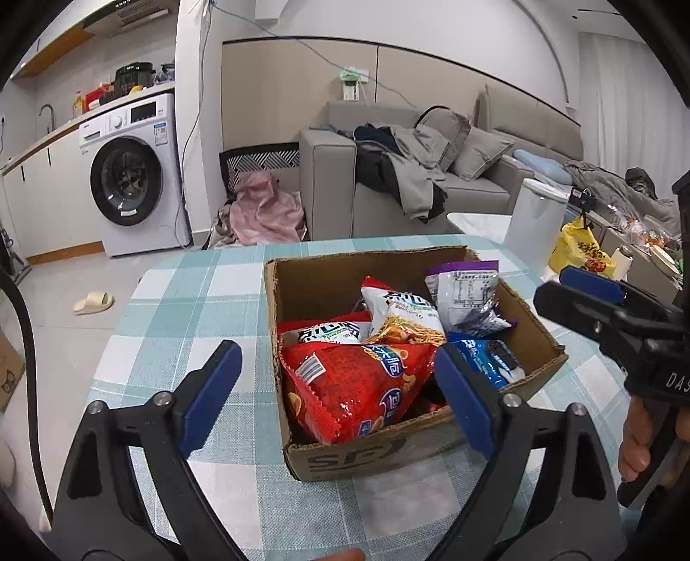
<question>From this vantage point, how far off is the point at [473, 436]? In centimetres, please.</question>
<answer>6.4 cm or so.</answer>
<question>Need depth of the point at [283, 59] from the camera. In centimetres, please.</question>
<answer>Around 136.1 cm.</answer>
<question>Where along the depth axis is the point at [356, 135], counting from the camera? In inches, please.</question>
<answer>Its depth is about 52.5 in.</answer>
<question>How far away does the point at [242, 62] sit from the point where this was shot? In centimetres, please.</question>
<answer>I'd say 131.3 cm.</answer>
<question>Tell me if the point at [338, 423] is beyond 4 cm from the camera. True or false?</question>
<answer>true</answer>
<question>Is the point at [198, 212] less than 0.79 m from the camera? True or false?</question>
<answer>false</answer>
